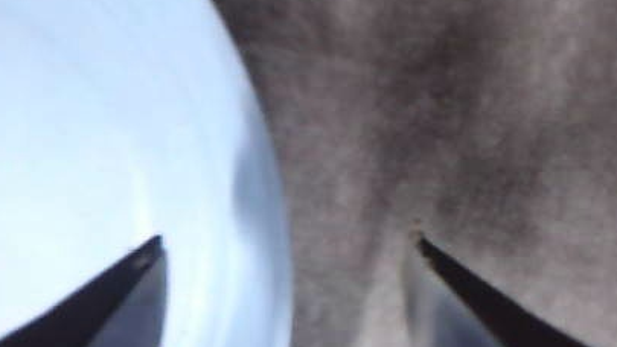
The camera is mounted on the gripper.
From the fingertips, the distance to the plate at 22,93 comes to 3 inches.
